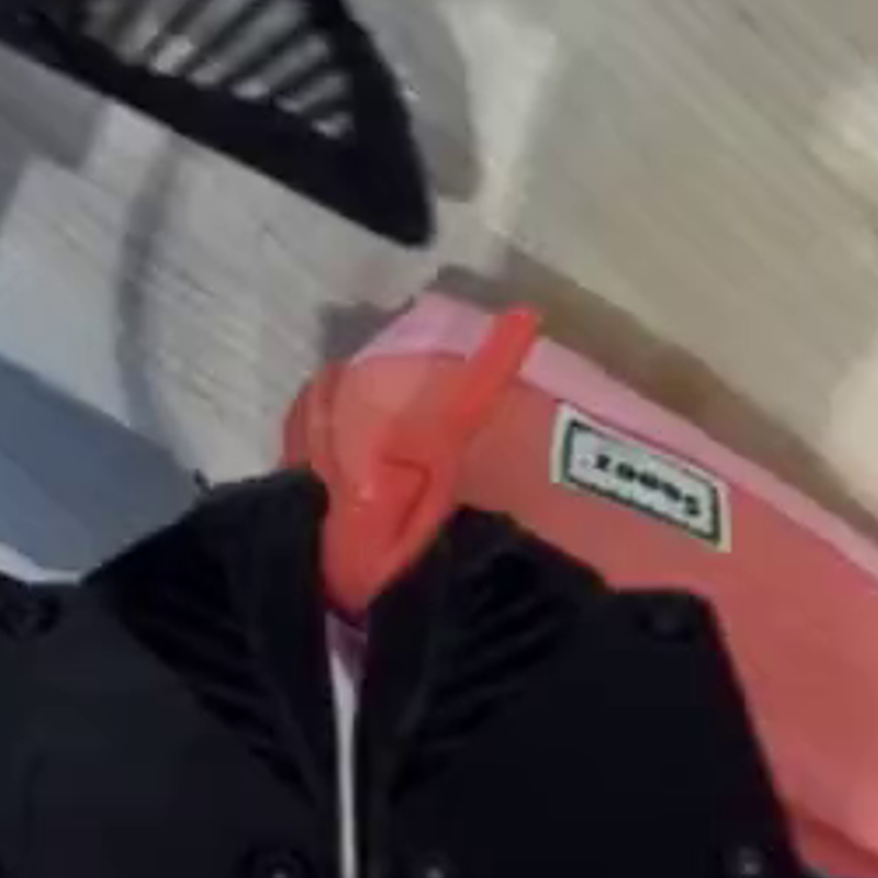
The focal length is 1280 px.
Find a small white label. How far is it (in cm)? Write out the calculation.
Location: (641, 477)
Edges: (555, 440), (728, 524)
Span in pixels = sqrt((728 - 555)^2 + (524 - 440)^2) = 192 px
Real span ≈ 3.6 cm
Distance from the camera = focal length * real span / span in pixels = 1280 * 3.6 / 192 = 24.0 cm
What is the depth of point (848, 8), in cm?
26.6
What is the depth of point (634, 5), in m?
0.272
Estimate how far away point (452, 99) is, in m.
0.283
